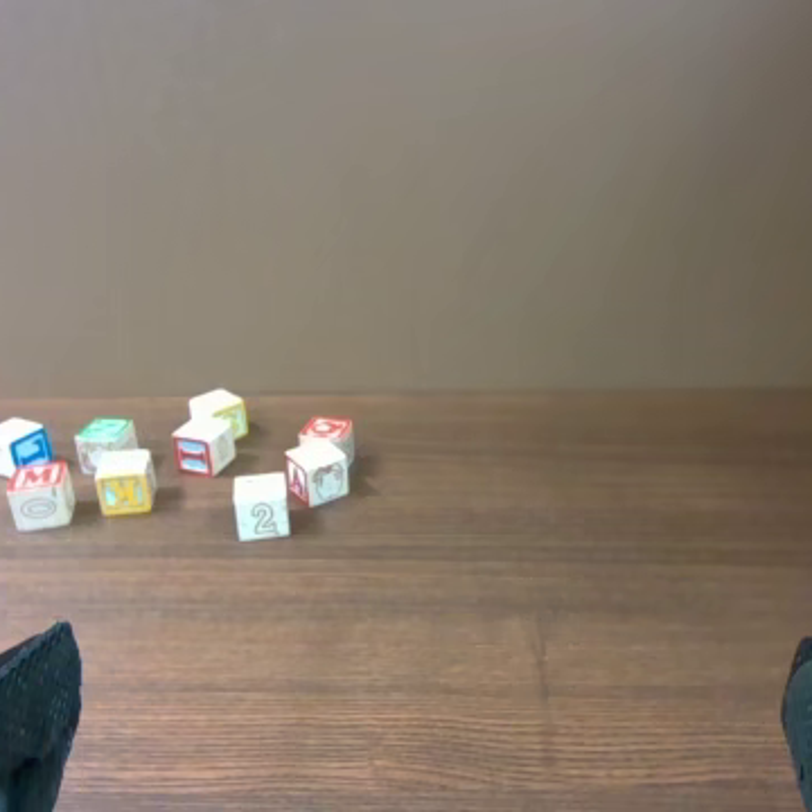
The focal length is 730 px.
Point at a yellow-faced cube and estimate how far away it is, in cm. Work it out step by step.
Location: (127, 465)
Opposite edges: (122, 452), (129, 513)
Size in the image = sqrt((129 - 122)**2 + (513 - 452)**2) = 61 px
True size ~ 3.9 cm
Distance = focal length * true size / size in the image = 730 * 3.9 / 61 = 46.7 cm
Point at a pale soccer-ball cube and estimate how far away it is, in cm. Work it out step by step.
Location: (262, 508)
Opposite edges: (257, 474), (265, 537)
Size in the image = sqrt((265 - 257)**2 + (537 - 474)**2) = 64 px
True size ~ 3.8 cm
Distance = focal length * true size / size in the image = 730 * 3.8 / 64 = 43.3 cm
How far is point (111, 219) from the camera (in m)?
0.570
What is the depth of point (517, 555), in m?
0.424
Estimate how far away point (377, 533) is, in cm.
44.5
